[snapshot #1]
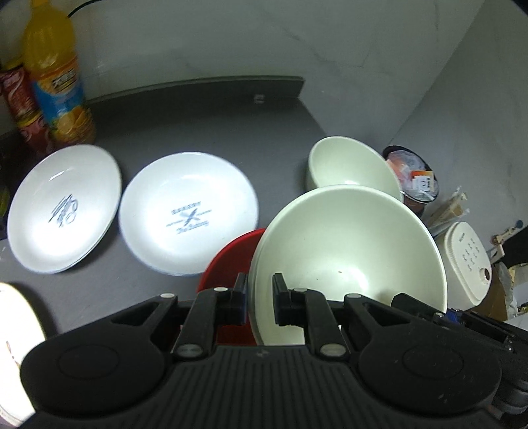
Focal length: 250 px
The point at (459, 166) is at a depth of 608 mm.
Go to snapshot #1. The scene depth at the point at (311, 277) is 194 mm.
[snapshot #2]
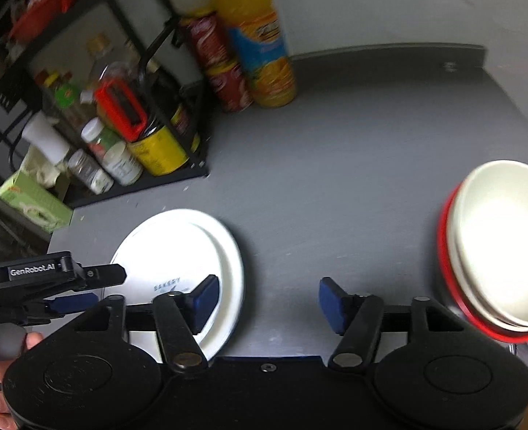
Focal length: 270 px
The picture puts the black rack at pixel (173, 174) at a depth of 391 mm.
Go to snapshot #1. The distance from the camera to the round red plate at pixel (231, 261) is 228 mm.
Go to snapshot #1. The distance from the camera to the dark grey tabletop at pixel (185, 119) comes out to 395 mm.
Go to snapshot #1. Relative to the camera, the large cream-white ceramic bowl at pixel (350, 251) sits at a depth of 194 mm.
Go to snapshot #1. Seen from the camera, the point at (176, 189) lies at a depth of 314 mm.
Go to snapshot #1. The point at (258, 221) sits 328 mm from the camera.
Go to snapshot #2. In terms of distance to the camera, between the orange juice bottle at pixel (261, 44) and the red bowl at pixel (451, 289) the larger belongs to the orange juice bottle.
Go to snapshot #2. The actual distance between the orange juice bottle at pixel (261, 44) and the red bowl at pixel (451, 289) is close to 367 mm.
